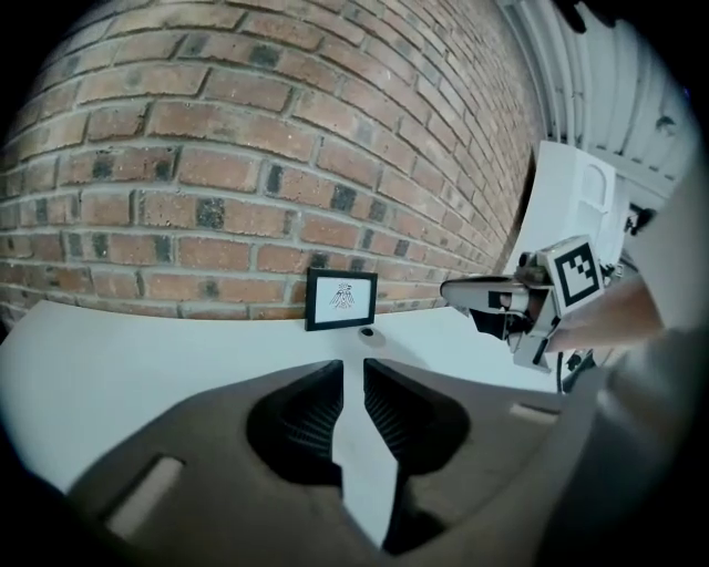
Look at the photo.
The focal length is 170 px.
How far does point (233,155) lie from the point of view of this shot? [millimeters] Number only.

157

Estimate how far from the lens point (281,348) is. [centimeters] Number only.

23.5

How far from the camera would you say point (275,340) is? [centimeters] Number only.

24.5

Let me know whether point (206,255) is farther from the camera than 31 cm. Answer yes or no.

no

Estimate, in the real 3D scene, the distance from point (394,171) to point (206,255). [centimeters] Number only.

34.8

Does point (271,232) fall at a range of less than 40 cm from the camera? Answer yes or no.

yes

